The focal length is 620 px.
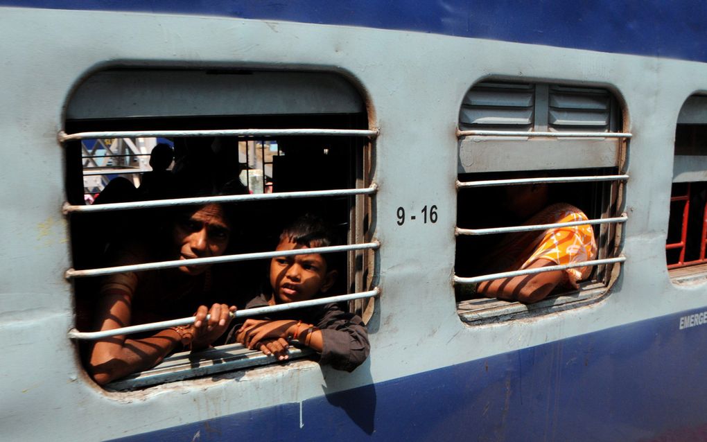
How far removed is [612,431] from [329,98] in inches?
74.3

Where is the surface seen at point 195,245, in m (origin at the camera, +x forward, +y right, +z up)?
(1.88, -0.48, -0.07)

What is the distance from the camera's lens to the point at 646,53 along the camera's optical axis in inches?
98.0

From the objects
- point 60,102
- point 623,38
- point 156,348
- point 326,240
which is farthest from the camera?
point 623,38

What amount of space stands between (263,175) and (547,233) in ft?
5.95

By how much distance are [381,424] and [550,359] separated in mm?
786

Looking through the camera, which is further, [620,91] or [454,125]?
[620,91]

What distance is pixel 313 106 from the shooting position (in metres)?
1.84

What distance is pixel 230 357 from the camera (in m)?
1.82

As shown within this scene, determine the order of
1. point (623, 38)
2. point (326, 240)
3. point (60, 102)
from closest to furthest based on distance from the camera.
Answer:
point (60, 102)
point (326, 240)
point (623, 38)

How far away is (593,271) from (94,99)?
6.87 ft

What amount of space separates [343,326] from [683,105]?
1.94m

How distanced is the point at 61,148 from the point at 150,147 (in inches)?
242

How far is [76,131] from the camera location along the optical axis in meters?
2.25

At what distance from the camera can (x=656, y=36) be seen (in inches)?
98.8

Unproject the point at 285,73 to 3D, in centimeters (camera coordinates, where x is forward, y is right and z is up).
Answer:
(178, -20, 42)

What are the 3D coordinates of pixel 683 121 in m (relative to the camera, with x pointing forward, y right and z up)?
(2.77, 1.48, 0.45)

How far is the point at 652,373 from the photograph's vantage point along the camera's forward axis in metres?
2.73

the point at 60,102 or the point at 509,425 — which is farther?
the point at 509,425

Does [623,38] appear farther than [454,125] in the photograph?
Yes

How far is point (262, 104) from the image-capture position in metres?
1.76

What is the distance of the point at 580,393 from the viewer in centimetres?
251

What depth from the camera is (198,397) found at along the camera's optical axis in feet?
5.56
